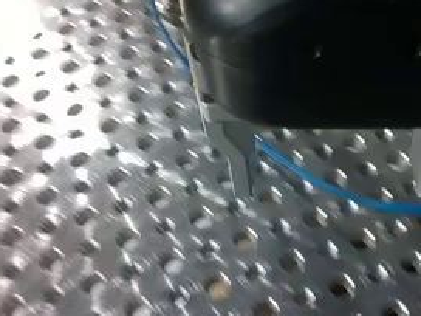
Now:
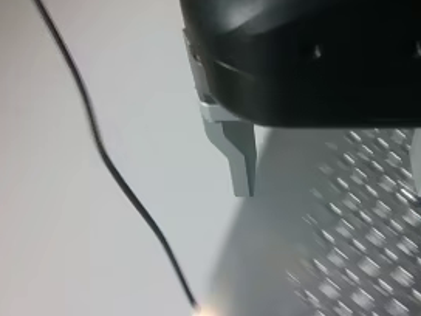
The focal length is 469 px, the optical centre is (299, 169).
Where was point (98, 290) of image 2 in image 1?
out of view
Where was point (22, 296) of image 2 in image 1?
out of view
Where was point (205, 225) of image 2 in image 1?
out of view
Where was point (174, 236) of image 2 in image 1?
out of view
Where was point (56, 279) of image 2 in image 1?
out of view
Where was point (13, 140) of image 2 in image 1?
out of view
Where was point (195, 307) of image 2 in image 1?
out of view
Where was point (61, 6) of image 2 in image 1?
out of view
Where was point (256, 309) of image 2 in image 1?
out of view
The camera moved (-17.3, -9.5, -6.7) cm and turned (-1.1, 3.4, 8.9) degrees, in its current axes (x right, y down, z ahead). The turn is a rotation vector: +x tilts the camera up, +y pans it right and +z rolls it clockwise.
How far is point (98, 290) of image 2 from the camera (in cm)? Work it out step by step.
In image 1: out of view, so can't triangulate
Depth by eye ≈ 29.1 cm
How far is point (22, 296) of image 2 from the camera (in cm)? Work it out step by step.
In image 1: out of view, so can't triangulate
Depth by eye ≈ 29.1 cm
